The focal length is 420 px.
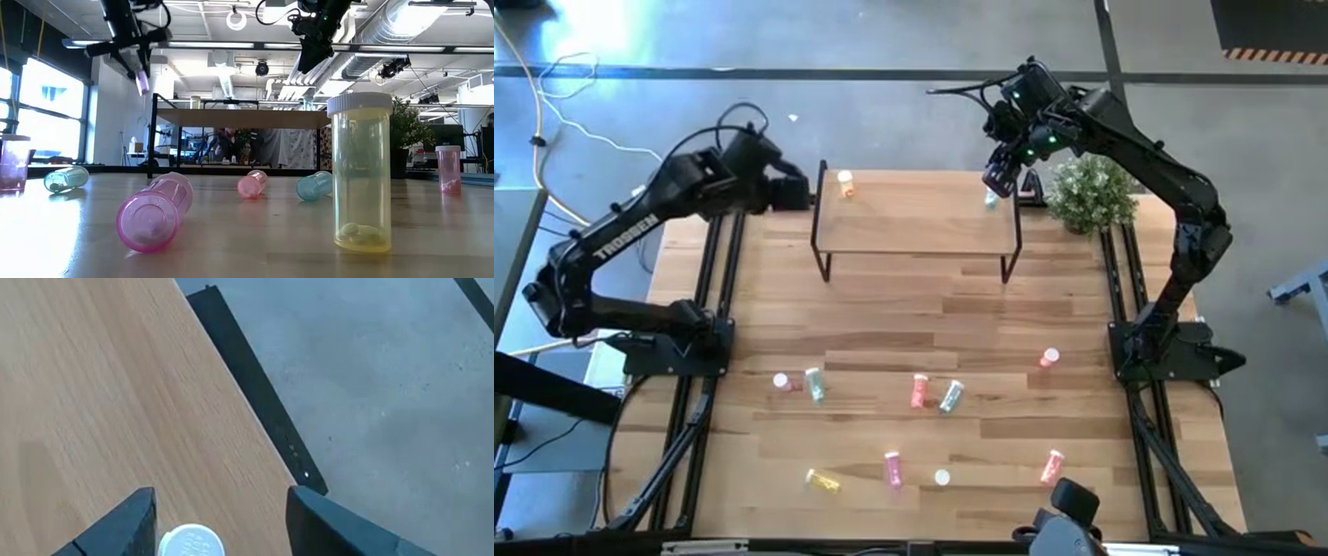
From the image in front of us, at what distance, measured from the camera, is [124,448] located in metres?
0.231

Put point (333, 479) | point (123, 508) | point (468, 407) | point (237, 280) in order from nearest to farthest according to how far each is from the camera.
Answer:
point (123, 508) → point (333, 479) → point (237, 280) → point (468, 407)

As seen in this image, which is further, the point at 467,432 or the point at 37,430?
the point at 467,432

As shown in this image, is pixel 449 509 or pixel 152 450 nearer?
pixel 152 450

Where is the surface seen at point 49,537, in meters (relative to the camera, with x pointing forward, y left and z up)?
(0.210, 0.105, -0.064)

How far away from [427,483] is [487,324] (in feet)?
2.062

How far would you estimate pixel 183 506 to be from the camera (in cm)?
23.1

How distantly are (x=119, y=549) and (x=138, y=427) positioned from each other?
0.174 m

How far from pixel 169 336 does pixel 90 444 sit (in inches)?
3.17

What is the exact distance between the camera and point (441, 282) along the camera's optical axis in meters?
1.591

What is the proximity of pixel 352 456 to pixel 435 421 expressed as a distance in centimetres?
31.9

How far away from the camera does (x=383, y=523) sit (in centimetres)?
130.7

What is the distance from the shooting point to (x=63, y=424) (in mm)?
226

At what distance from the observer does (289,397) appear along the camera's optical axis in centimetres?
133.4

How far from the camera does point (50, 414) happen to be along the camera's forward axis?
0.740 ft

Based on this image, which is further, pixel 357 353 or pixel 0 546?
pixel 357 353

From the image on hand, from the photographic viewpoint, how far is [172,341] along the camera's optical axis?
25.5 cm

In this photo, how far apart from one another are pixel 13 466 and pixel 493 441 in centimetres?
156.2

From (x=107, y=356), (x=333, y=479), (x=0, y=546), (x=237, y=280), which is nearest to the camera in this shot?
(x=0, y=546)

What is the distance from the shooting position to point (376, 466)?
134.8cm

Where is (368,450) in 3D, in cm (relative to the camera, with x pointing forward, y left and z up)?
(135.4, -36.5, -10.5)

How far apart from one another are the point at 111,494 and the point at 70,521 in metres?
0.026

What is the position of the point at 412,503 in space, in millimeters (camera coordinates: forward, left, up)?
(1348, -494, -262)
